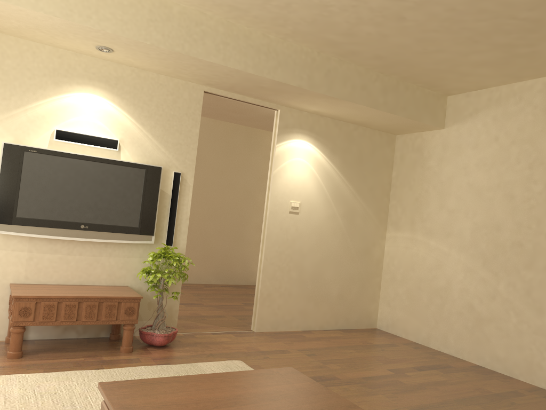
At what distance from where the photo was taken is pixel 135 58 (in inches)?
169

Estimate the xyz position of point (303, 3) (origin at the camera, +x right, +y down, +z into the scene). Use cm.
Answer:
(24, -158, 371)

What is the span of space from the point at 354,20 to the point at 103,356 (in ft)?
11.5

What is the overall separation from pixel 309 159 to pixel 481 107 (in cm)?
201

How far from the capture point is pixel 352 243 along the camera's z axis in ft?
19.8

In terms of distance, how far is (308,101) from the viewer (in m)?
5.11

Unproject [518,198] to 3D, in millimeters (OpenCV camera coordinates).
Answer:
(2502, -62, 4819)

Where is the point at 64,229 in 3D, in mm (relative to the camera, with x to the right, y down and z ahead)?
(-1855, 220, 4202)

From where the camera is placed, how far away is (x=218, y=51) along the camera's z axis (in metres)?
4.17

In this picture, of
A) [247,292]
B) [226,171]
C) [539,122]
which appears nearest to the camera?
[539,122]

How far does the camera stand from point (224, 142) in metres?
8.63

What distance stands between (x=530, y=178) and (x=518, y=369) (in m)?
1.89

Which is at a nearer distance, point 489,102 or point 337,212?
point 489,102

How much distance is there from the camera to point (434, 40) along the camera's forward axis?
13.6ft

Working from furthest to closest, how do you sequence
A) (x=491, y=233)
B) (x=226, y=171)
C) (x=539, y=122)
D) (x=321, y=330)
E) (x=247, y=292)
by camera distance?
1. (x=226, y=171)
2. (x=247, y=292)
3. (x=321, y=330)
4. (x=491, y=233)
5. (x=539, y=122)

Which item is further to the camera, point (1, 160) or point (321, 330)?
point (321, 330)

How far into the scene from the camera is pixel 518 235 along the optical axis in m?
4.78

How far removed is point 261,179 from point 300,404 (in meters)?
7.08

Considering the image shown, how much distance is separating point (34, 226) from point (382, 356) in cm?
358

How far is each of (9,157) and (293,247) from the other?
3.07m

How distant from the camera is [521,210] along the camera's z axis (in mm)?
4783

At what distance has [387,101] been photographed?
5.23 metres

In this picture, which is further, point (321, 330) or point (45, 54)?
point (321, 330)
